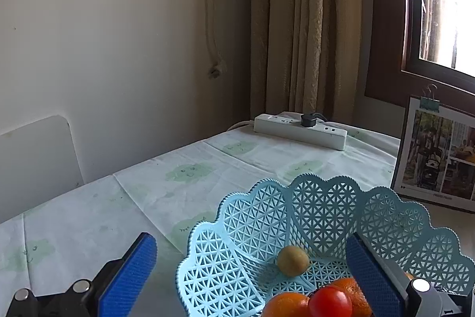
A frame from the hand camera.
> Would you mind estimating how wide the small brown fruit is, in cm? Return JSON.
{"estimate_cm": 2.5}
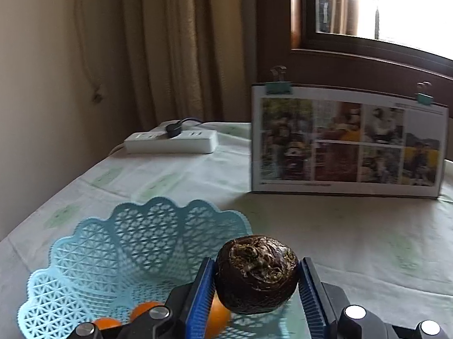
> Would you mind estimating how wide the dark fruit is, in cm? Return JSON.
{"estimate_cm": 3.7}
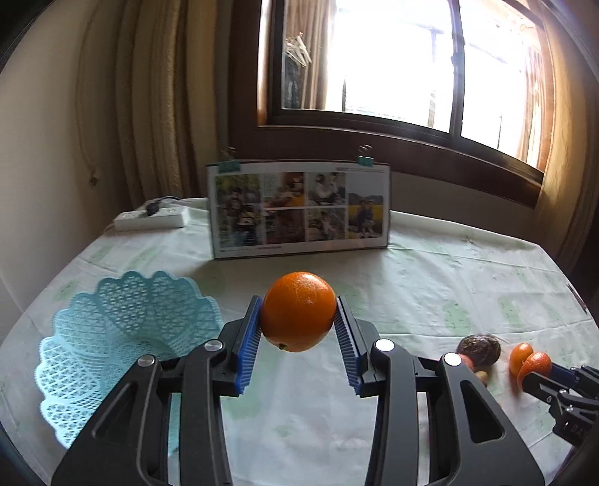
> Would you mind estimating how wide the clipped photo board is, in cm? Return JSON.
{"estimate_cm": 13.9}
